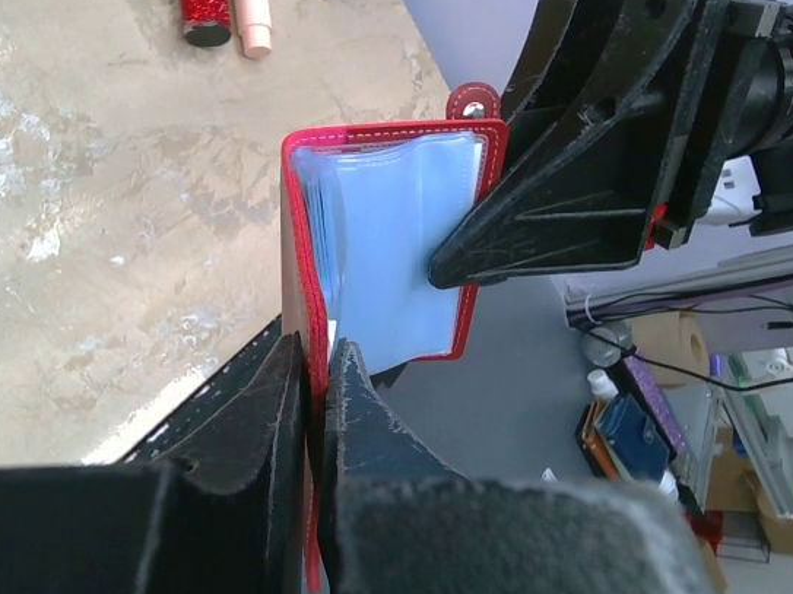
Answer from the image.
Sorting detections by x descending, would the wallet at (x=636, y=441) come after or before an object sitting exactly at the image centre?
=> before
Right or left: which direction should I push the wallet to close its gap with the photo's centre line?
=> left
